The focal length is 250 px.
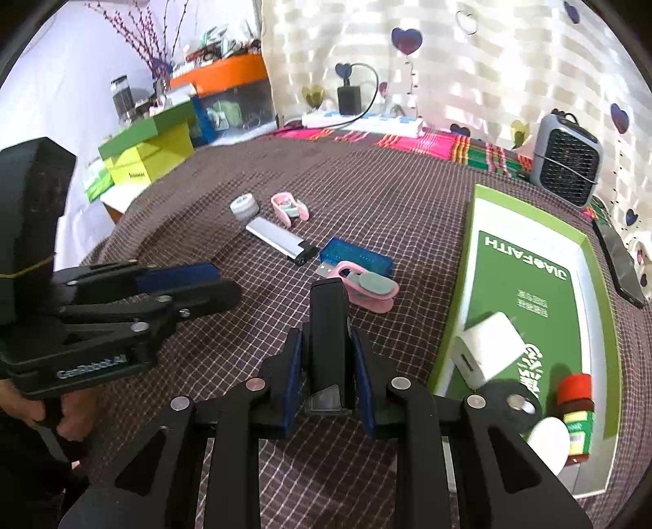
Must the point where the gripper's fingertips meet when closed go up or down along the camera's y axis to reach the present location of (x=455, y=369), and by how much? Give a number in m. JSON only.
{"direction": "down", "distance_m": 0.021}

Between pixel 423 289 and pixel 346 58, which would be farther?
pixel 346 58

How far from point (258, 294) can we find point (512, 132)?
558mm

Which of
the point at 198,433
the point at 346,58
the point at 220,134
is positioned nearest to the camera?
the point at 198,433

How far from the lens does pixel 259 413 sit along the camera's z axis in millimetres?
66

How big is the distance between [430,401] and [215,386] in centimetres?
12.8

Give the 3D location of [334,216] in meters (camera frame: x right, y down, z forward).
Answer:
(0.010, -0.054, 0.237)

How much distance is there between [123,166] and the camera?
1.366ft

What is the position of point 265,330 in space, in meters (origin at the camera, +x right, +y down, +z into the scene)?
(-0.040, 0.039, 0.164)

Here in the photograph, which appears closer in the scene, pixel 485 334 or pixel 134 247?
pixel 485 334

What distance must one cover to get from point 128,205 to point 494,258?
593mm

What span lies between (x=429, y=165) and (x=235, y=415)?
366mm

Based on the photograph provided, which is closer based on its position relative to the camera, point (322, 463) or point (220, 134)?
point (322, 463)

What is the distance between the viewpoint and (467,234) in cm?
17.2

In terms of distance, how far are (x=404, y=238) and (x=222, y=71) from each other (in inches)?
21.76

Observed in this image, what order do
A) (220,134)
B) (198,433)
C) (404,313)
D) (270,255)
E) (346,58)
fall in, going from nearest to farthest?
(198,433) < (404,313) < (270,255) < (346,58) < (220,134)

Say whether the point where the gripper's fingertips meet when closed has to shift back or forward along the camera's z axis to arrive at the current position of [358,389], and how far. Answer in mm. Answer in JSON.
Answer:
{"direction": "back", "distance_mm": 42}

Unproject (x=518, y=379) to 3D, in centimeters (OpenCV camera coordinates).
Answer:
(12.3, 6.7, 11.3)

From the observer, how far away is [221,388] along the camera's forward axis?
136mm

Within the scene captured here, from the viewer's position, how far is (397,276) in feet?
0.603

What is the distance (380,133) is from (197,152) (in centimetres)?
40.9

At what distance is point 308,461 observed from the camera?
0.338ft

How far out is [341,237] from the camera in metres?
0.219

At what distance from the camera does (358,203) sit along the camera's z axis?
0.253 metres

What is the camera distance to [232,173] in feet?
1.132

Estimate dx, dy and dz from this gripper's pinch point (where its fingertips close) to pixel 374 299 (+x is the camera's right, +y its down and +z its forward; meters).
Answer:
(0.030, -0.020, 0.025)

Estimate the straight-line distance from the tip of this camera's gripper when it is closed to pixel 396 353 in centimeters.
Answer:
4.7
